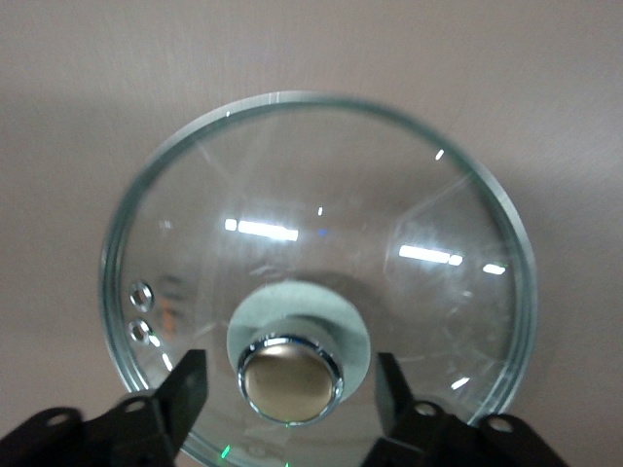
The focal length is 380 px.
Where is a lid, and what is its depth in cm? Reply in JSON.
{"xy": [304, 233], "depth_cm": 20.6}
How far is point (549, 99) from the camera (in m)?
0.182
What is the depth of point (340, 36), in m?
0.183
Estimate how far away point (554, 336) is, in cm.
20.8
